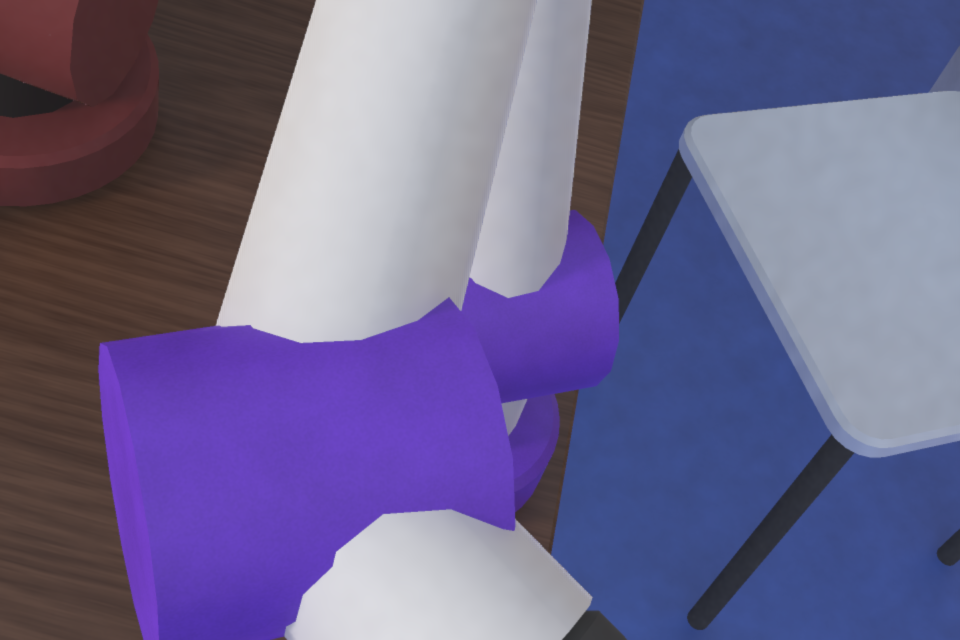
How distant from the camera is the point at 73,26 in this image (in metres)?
0.55

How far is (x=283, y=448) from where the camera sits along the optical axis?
27.8 cm

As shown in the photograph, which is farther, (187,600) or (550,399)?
(550,399)

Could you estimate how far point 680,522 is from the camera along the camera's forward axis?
169.5cm

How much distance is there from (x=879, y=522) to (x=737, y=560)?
0.37 meters

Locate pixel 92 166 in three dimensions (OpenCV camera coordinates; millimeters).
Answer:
(-187, -74, 637)

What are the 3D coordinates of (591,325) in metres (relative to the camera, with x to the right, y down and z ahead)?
(0.043, 0.002, 0.510)

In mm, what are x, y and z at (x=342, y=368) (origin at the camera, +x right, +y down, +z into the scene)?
(-30, 11, 290)

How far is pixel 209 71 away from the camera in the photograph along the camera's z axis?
0.72m

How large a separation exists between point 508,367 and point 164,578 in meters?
0.25

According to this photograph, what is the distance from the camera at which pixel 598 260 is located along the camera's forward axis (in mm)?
512

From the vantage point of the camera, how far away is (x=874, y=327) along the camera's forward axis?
4.377 ft

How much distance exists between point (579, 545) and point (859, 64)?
114.9 cm

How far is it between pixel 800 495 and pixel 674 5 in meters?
1.22

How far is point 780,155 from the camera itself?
1458 millimetres

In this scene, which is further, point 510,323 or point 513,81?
point 510,323

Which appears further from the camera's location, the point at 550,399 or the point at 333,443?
the point at 550,399

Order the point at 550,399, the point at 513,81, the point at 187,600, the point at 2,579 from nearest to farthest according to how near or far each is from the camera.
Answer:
the point at 187,600
the point at 513,81
the point at 2,579
the point at 550,399

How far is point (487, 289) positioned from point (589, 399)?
4.265ft

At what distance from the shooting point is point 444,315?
0.31 meters

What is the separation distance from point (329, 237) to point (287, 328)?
23 mm

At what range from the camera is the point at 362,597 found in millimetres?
282

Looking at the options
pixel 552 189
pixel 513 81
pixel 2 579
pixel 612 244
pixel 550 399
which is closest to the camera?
pixel 513 81
